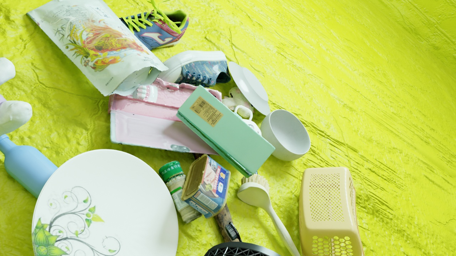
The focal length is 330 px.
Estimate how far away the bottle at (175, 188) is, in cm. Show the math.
Edges: (166, 163), (194, 220)
Real span across the line of sight: about 11.3 cm
Span in pixels = sqrt((194 - 166)^2 + (220 - 163)^2) = 64 px
Distance = focal length * real span / span in pixels = 330 * 11.3 / 64 = 58.3 cm
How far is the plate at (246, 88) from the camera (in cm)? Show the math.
Edges: (230, 61), (269, 113)
Real span across the line of sight: about 17.0 cm
Span in pixels = sqrt((269 - 230)^2 + (113 - 61)^2) = 65 px
Distance = focal length * real span / span in pixels = 330 * 17.0 / 65 = 86.3 cm
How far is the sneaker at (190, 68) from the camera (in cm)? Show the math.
Edges: (158, 76), (230, 78)
Real span across the line of sight: about 16.8 cm
Span in pixels = sqrt((230 - 158)^2 + (78 - 76)^2) = 72 px
Distance = focal length * real span / span in pixels = 330 * 16.8 / 72 = 77.0 cm
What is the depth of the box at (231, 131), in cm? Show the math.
Edges: (187, 98), (263, 164)
Real span across the line of sight: about 18.7 cm
Span in pixels = sqrt((263 - 187)^2 + (164 - 98)^2) = 101 px
Distance = focal length * real span / span in pixels = 330 * 18.7 / 101 = 61.1 cm
